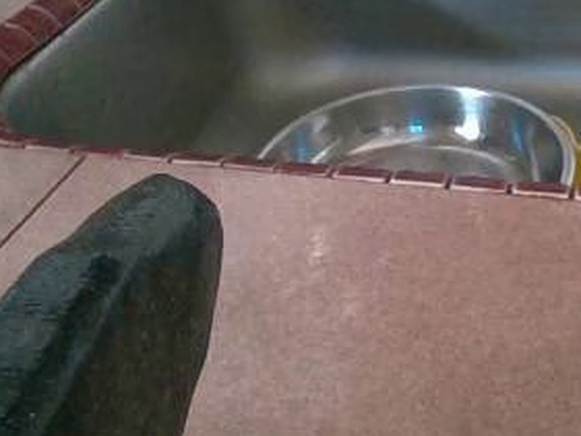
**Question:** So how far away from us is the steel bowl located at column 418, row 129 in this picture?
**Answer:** Seen from the camera, the steel bowl located at column 418, row 129 lies at a depth of 47.6cm.

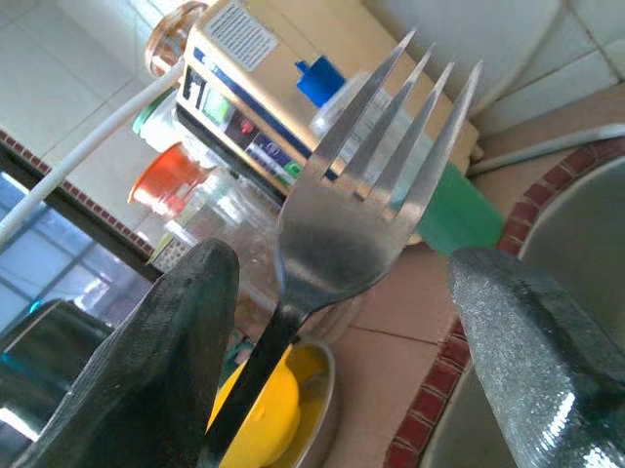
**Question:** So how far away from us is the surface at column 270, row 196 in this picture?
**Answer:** Seen from the camera, the surface at column 270, row 196 lies at a depth of 49.2cm.

